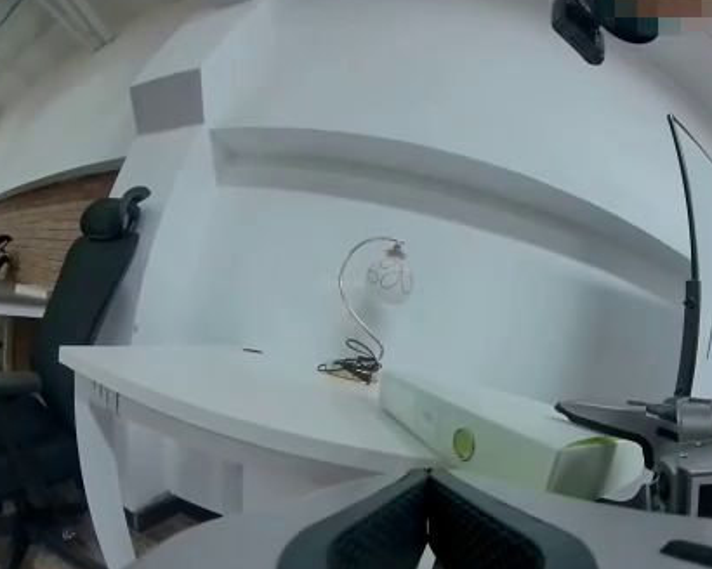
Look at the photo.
Q1. How far is the surface at (247, 439) located from the surface at (648, 385)?
A. 2210mm
B. 1412mm
A1. B

Q2. How far is the surface at (516, 176) located from the surface at (388, 172)?
A. 857mm
B. 448mm
A2. B

Q3. How far is the surface at (198, 226) located from the surface at (487, 196)?
A. 1072mm
B. 584mm
A3. A

Q4. Tell me how far into the scene the surface at (247, 439) sits, measured from the camera.
A. 255mm
B. 125mm
A4. A

Q5. Camera distance of the surface at (306, 115)?
A. 466mm
B. 875mm
A5. B

